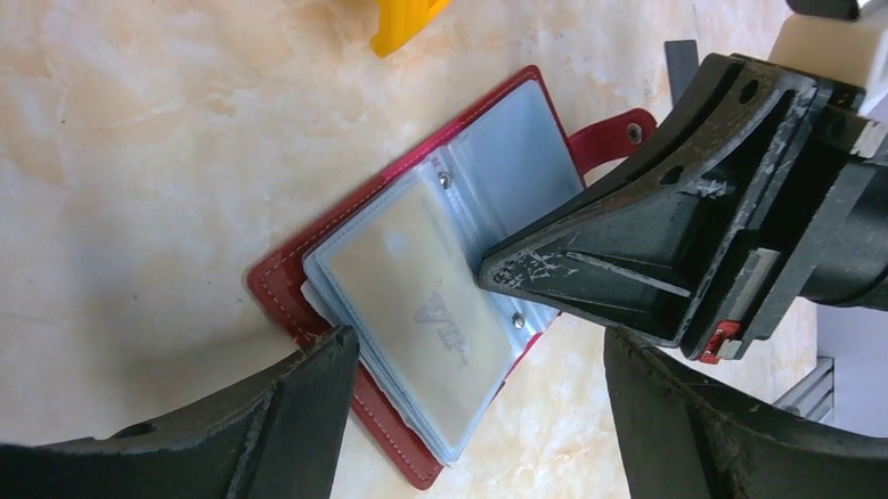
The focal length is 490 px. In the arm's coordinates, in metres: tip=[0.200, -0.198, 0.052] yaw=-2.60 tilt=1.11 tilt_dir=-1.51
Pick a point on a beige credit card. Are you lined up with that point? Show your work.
Beige credit card: at (401, 273)
Going straight down, the gripper lands at: (412, 331)
Offset right in the image ≈ -0.006 m
Offset up in the image ≈ 0.020 m
Image right, in the arm's axes = (cos(yaw), sin(yaw)) = (cos(-2.60), sin(-2.60)) = (-0.857, -0.516)
Image up, in the arm's axes = (-sin(yaw), cos(yaw)) = (0.516, -0.857)
Move = offset right × image right + offset up × image up = -0.006 × (-0.857, -0.516) + 0.020 × (0.516, -0.857) = (0.015, -0.014) m
Target = tip + move = (0.200, -0.198) + (0.015, -0.014) = (0.215, -0.212) m
Length of the move = √(0.015² + (-0.014)²) = 0.021 m
Lined up (within 0.02 m)? 0.021 ≥ 0.02, so no
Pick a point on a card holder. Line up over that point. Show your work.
Card holder: at (458, 154)
Going straight down, the gripper lands at: (412, 331)
Offset right in the image ≈ 0.022 m
Offset up in the image ≈ 0.068 m
Image right, in the arm's axes = (cos(yaw), sin(yaw)) = (cos(-2.60), sin(-2.60)) = (-0.857, -0.516)
Image up, in the arm's axes = (-sin(yaw), cos(yaw)) = (0.516, -0.857)
Move = offset right × image right + offset up × image up = 0.022 × (-0.857, -0.516) + 0.068 × (0.516, -0.857) = (0.016, -0.070) m
Target = tip + move = (0.200, -0.198) + (0.016, -0.070) = (0.216, -0.268) m
Length of the move = √(0.016² + (-0.070)²) = 0.072 m
Already lined up (within 0.02 m)? 0.072 ≥ 0.02, so no
